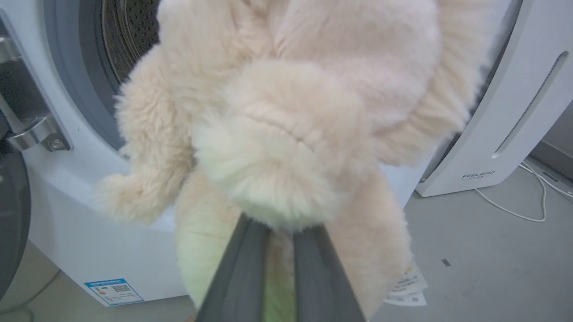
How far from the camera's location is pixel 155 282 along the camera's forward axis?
40.7 centimetres

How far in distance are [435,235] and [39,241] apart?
34.88 inches

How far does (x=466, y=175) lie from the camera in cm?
69.8

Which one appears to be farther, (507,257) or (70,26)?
(507,257)

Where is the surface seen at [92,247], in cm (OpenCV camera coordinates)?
(-28.4, 13.7, 31.6)

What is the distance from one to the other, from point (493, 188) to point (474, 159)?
29.0cm

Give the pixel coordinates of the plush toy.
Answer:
[287, 116]

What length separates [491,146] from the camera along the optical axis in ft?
2.038

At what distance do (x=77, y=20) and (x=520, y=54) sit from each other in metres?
0.771

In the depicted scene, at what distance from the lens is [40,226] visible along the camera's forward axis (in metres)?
0.275

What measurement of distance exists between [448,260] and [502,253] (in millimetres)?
181

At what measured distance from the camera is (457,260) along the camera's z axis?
57.8 centimetres

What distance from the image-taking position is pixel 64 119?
8.86 inches

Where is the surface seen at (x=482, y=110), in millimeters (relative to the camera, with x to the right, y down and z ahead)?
(512, -116, 535)

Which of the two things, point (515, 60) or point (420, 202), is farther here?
point (420, 202)

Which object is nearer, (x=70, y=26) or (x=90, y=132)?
(x=70, y=26)

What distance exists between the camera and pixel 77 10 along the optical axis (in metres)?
0.176

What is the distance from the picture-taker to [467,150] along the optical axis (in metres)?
0.611
